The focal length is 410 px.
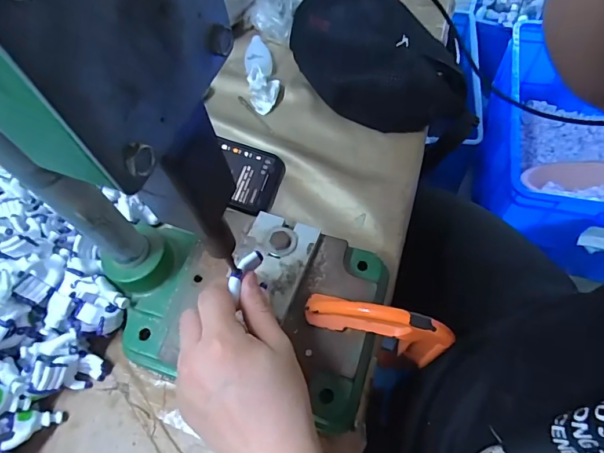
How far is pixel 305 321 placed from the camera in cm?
34.0

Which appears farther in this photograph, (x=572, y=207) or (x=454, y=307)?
(x=572, y=207)

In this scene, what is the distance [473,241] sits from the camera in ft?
1.865

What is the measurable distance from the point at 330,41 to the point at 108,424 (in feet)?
1.501

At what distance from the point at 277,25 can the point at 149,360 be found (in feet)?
1.400

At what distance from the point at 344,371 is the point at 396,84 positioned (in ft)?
1.013

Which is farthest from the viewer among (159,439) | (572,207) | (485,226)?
(572,207)

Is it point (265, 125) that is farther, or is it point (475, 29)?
point (475, 29)

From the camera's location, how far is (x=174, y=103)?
0.132 meters

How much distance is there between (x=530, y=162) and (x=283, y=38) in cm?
103.1

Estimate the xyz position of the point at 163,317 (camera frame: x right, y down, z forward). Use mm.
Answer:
(-123, 81, 360)

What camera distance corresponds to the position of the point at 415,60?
440 mm

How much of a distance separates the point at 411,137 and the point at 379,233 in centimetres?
13.3

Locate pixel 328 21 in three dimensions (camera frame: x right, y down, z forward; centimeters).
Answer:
(3.2, -24.7, 48.6)

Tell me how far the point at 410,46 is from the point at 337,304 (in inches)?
12.04

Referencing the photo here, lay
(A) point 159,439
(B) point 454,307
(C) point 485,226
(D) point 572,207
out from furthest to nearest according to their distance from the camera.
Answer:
(D) point 572,207, (C) point 485,226, (B) point 454,307, (A) point 159,439

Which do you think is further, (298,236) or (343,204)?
(343,204)

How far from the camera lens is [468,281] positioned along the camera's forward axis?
52.0 cm

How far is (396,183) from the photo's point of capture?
1.448 ft

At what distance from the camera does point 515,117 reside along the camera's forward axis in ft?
4.238

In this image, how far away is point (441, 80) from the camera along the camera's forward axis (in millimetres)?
448

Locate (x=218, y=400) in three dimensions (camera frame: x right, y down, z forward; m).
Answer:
(-0.049, 0.102, 0.239)

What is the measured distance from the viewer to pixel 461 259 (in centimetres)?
54.6
